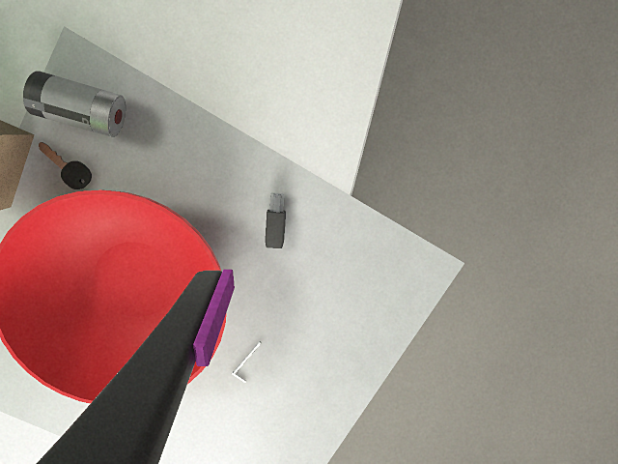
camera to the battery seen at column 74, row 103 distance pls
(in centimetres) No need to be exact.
Estimated at 31 centimeters.
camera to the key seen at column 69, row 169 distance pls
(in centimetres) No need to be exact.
Estimated at 34 centimeters.
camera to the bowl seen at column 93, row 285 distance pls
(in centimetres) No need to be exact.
Estimated at 37 centimeters.
